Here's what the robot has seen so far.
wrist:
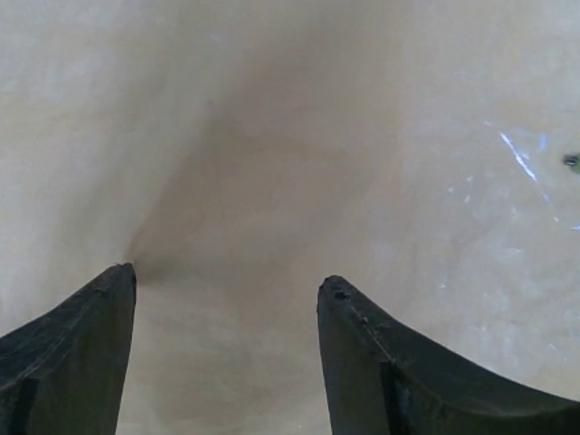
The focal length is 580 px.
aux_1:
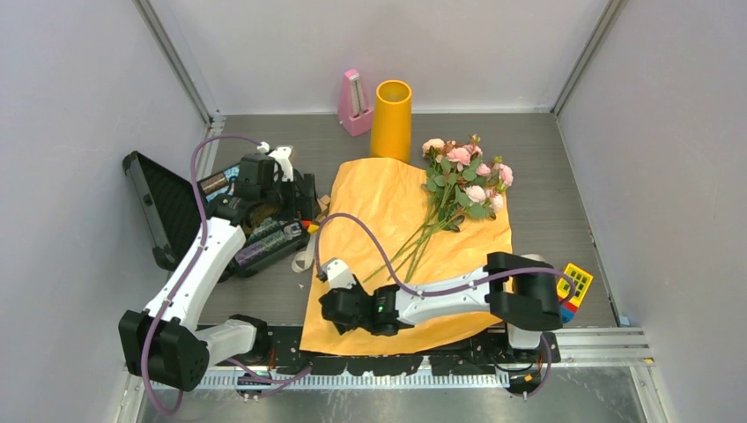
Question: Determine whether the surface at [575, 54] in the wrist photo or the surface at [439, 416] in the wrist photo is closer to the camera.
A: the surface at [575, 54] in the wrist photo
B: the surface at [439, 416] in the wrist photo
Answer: B

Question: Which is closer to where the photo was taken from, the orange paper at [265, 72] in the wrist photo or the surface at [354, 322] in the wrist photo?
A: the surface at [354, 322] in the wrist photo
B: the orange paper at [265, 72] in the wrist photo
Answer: A

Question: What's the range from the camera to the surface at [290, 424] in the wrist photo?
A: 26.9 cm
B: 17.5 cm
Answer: B

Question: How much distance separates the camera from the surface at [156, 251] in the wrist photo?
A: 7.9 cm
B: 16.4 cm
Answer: B

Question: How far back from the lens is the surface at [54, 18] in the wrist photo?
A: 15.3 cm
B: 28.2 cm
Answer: A

